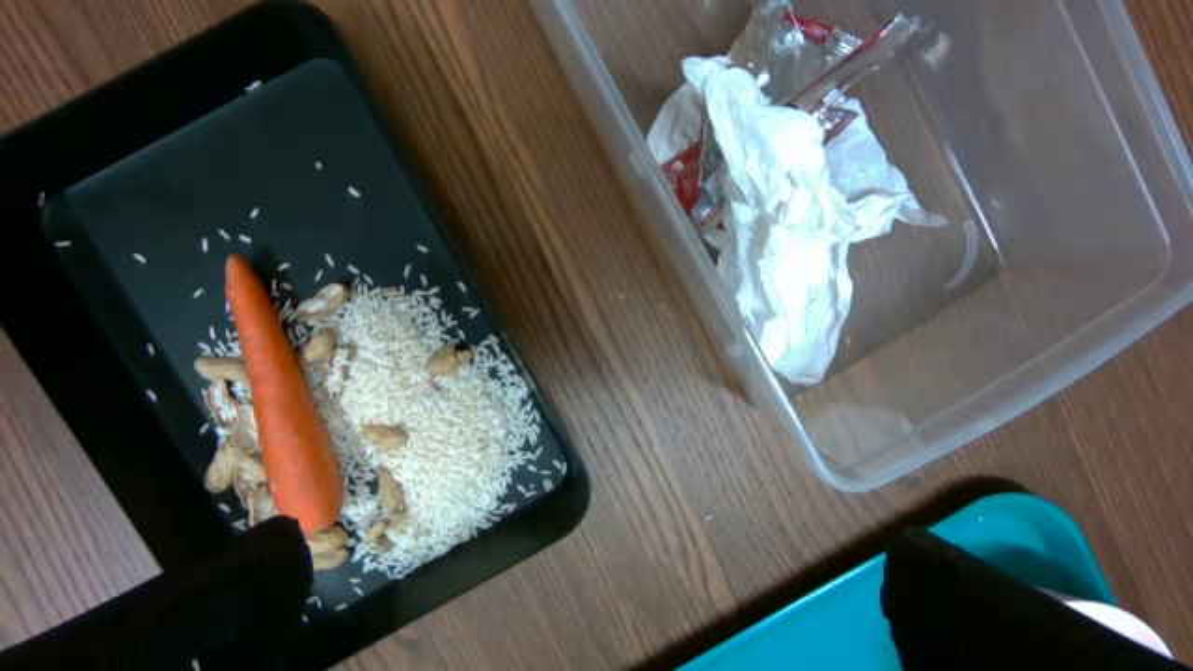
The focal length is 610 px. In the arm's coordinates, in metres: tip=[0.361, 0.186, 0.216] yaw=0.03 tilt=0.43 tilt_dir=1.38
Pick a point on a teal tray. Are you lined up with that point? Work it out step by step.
Teal tray: at (1013, 530)
Where the gripper would land: (552, 384)
Gap right in the image ≈ 0.257 m
Gap up in the image ≈ -0.081 m
Image right, in the arm's axes = (cos(yaw), sin(yaw)) = (cos(0.03), sin(0.03)) = (1.000, 0.030)
Image up, in the arm's axes = (-sin(yaw), cos(yaw)) = (-0.030, 1.000)
Move = gap right × image right + gap up × image up = 0.257 × (1.000, 0.030) + (-0.081) × (-0.030, 1.000) = (0.259, -0.073) m
Goal = tip + move = (0.361, 0.186) + (0.259, -0.073) = (0.620, 0.113) m
Length of the move = √(0.259² + (-0.073)²) = 0.269 m
Lined up (within 0.02 m)? 0.269 ≥ 0.02, so no
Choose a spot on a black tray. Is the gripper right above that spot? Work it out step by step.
Black tray: at (189, 146)
Where the gripper would land: (552, 384)
Gap right in the image ≈ -0.177 m
Gap up in the image ≈ 0.117 m
Image right, in the arm's axes = (cos(yaw), sin(yaw)) = (cos(0.03), sin(0.03)) = (1.000, 0.030)
Image up, in the arm's axes = (-sin(yaw), cos(yaw)) = (-0.030, 1.000)
Move = gap right × image right + gap up × image up = -0.177 × (1.000, 0.030) + 0.117 × (-0.030, 1.000) = (-0.181, 0.112) m
Goal = tip + move = (0.361, 0.186) + (-0.181, 0.112) = (0.180, 0.298) m
Length of the move = √((-0.181)² + 0.112²) = 0.213 m
Lined up (within 0.02 m)? 0.213 ≥ 0.02, so no
